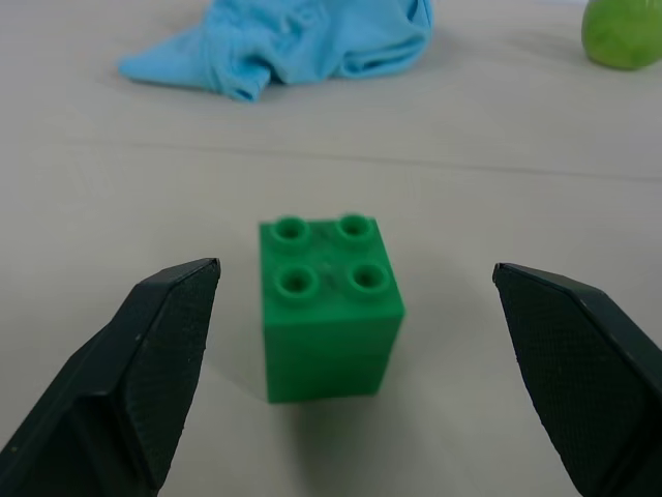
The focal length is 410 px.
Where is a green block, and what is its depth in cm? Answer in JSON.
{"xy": [329, 304], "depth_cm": 8.9}
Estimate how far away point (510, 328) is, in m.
0.095
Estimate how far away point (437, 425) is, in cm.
10.4
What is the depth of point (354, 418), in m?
0.107
